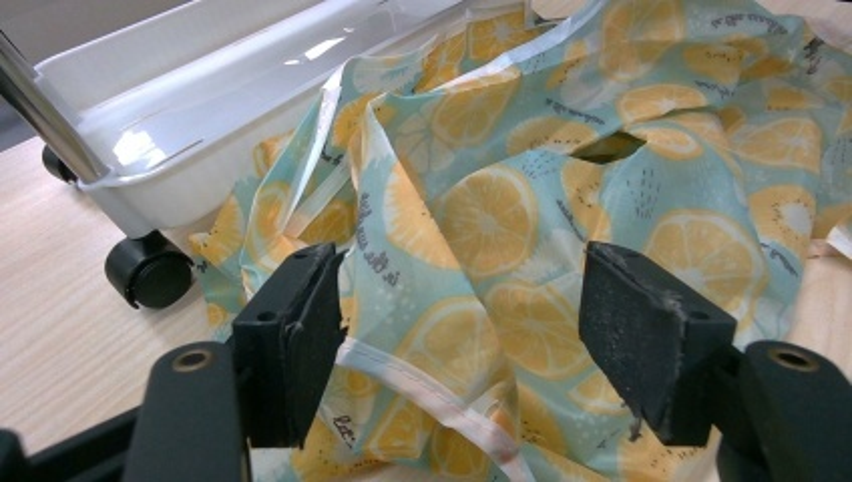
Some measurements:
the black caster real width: 4 cm
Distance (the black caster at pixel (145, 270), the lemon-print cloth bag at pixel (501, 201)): 17 cm
